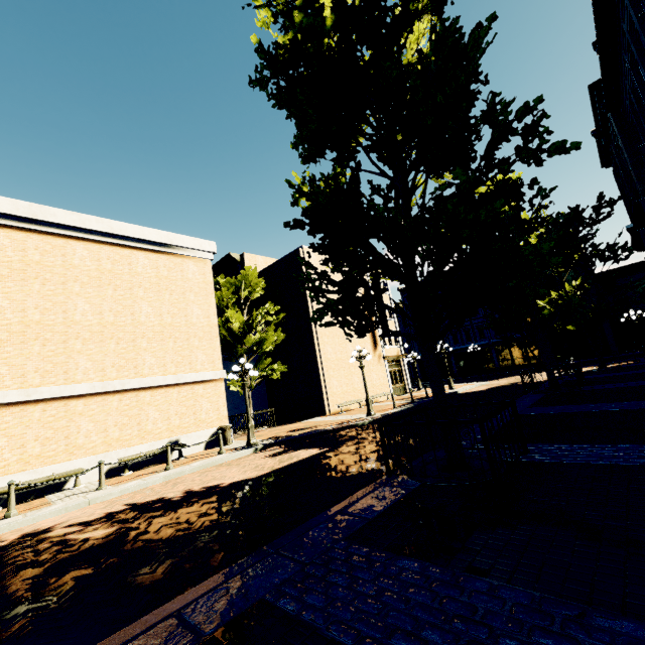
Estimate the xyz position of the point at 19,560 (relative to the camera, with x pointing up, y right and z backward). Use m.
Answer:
(-4.21, -5.36, -5.70)

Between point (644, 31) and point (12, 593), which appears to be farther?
point (644, 31)

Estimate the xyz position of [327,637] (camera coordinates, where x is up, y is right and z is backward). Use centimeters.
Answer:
(-261, 4, -267)

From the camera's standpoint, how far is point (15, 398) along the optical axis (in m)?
10.7

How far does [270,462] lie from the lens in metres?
10.3

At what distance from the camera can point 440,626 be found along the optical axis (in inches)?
100

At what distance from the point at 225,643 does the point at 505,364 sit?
4096 centimetres

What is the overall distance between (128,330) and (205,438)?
585 cm

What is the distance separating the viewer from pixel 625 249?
20.0 metres

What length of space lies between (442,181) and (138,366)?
44.2 feet

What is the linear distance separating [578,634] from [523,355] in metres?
39.6

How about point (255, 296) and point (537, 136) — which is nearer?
point (537, 136)

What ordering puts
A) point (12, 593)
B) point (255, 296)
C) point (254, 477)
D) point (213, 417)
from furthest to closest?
point (255, 296) → point (213, 417) → point (254, 477) → point (12, 593)

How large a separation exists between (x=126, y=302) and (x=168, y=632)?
1348 centimetres

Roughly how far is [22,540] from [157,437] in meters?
6.72

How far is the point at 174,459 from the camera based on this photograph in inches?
534

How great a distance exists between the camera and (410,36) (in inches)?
275

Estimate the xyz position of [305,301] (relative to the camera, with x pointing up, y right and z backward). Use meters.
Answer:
(1.44, -1.16, -22.42)

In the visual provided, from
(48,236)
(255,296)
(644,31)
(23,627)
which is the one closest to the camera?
(23,627)

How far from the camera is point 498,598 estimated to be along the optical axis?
273cm

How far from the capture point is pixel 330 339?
74.3 ft

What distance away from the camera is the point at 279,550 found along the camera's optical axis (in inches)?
165

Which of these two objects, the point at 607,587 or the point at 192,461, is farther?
the point at 192,461
